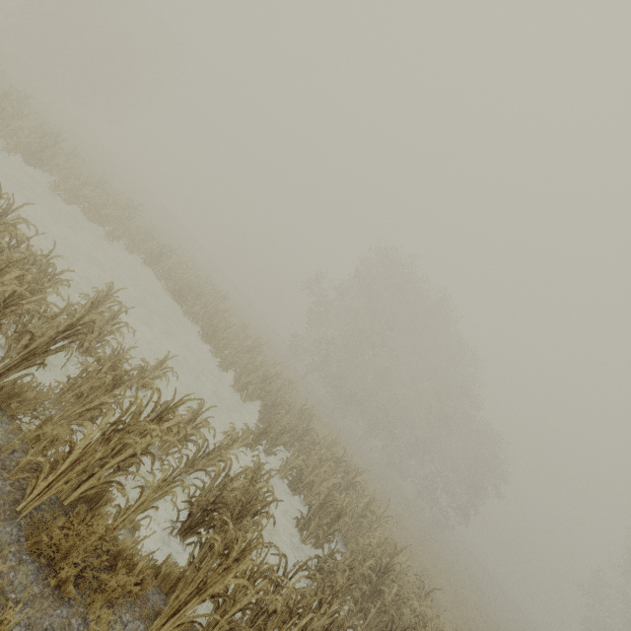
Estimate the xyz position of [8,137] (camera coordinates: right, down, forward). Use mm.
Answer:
(-12548, -7271, 12891)

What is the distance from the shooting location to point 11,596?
3004 millimetres

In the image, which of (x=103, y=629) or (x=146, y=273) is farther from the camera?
(x=146, y=273)

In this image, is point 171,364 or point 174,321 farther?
point 174,321

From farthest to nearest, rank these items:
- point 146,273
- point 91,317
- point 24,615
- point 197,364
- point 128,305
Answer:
point 146,273
point 197,364
point 128,305
point 91,317
point 24,615

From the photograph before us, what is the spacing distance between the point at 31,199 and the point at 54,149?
3.34 m

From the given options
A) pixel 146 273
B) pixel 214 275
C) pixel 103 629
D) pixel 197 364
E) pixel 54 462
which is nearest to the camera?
pixel 103 629

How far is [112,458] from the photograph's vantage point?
12.7 ft

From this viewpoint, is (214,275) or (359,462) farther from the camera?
(214,275)

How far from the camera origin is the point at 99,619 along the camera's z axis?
11.3ft

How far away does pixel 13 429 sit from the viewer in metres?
4.19

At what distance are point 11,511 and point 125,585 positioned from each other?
4.98 feet

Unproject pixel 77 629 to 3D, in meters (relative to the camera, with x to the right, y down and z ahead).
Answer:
(-2.44, 3.21, 3.23)

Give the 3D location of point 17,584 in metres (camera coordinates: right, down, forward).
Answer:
(-2.94, 2.64, 3.11)

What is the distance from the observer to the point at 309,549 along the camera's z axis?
30.9ft

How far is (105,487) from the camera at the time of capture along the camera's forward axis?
4.17 metres

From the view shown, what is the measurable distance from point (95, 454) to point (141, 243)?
15655 mm

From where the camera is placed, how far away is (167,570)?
449 centimetres

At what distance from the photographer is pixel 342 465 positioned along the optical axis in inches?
535

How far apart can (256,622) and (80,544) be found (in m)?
3.31

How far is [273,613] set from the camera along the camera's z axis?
17.4 ft
